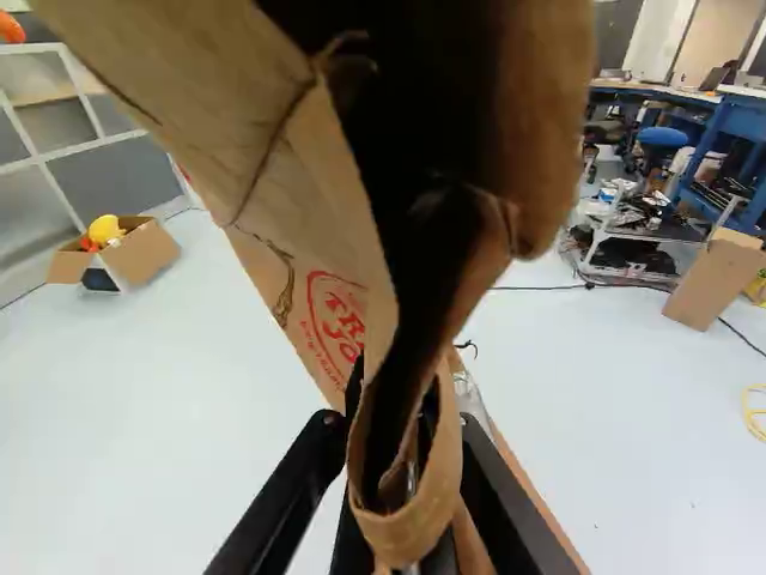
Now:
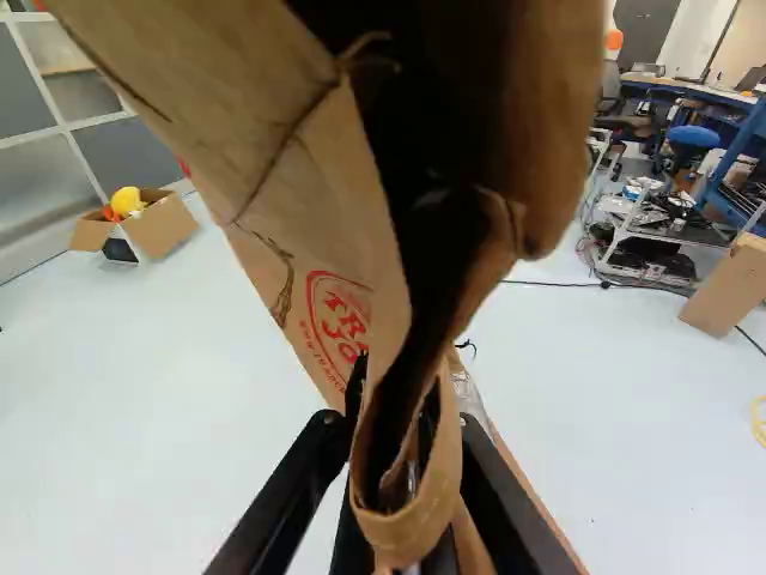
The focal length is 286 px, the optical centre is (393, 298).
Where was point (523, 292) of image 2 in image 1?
[513, 298]
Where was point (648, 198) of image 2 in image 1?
[623, 199]
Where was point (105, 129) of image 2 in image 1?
[81, 158]
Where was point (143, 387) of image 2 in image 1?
[128, 422]
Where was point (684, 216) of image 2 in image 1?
[659, 214]
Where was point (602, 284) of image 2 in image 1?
[587, 285]
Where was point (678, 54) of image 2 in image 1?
[642, 59]
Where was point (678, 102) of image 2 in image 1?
[645, 104]
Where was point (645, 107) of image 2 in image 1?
[615, 110]
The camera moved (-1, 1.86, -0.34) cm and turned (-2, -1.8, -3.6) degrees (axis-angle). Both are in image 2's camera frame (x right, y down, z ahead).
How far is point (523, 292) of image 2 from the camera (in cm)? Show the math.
In image 1: (513, 298)
Lens distortion: small
Without the rotation = (513, 298) rotated by (2, 1.8, 3.6) degrees = (524, 296)
Shift in y = 296 − 292 = 4 px, too small to triangulate
Depth ≈ 157.4 cm
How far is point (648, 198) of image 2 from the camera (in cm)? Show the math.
In image 1: (623, 199)
Lens distortion: small
Without the rotation = (623, 199) rotated by (2, 1.8, 3.6) degrees = (648, 200)
Shift in y = 200 − 198 = 2 px, too small to triangulate
Depth ≈ 169.9 cm
